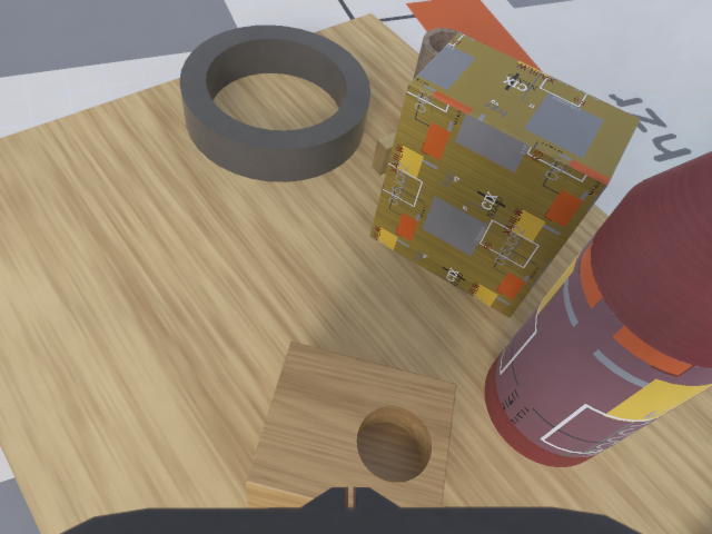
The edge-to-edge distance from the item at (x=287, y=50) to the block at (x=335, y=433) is 11.6 centimetres.
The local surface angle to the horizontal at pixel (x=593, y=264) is 89 deg.
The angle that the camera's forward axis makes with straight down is 35 deg.
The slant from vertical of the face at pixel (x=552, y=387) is 0 deg.
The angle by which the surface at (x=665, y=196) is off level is 66 deg.
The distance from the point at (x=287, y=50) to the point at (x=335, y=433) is 24.0 centimetres.
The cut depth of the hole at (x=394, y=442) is 1.6 centimetres.
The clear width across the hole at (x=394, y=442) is 2.5 centimetres.
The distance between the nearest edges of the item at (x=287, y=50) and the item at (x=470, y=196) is 3.8 centimetres.
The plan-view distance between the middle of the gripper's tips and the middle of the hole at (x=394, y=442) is 3.6 centimetres.
